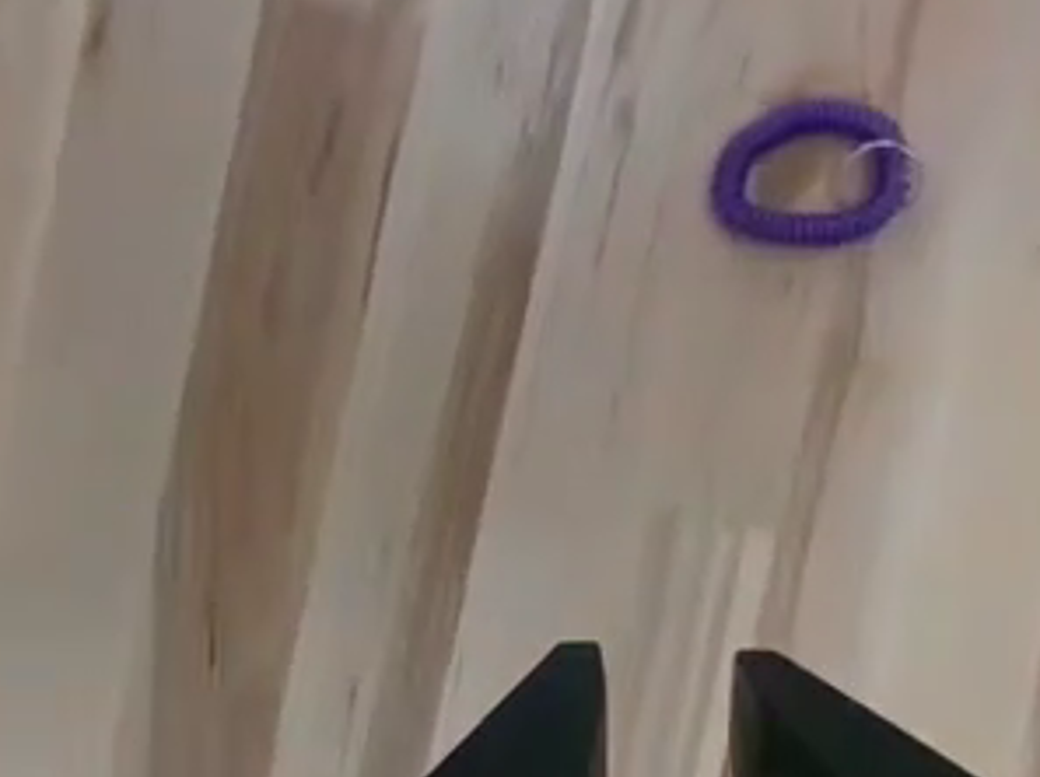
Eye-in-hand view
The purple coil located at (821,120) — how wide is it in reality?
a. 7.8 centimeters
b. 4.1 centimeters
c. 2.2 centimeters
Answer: b
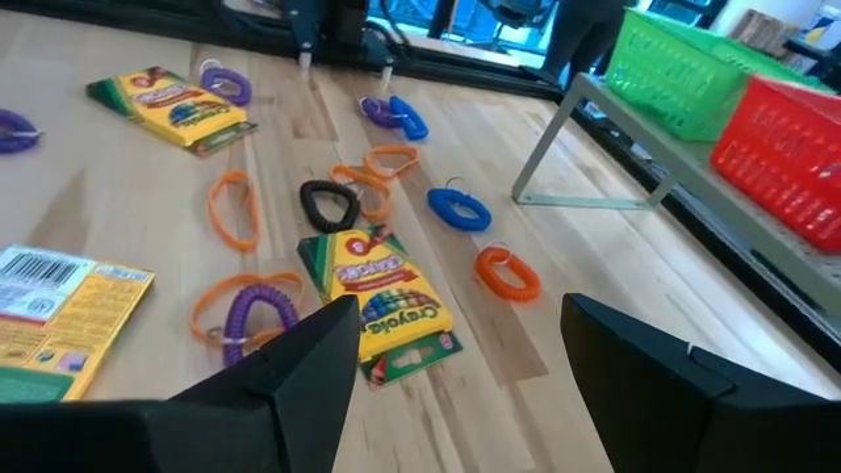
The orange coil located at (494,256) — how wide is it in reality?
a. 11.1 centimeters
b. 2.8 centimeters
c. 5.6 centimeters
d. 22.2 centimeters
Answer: c
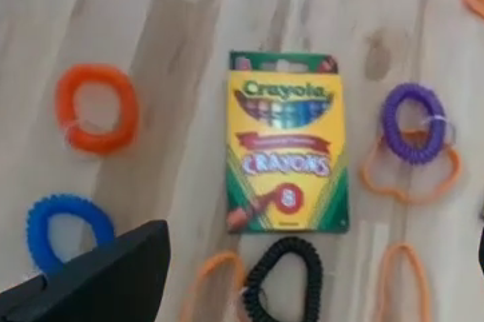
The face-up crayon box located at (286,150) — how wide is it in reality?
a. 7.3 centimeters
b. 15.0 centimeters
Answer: a
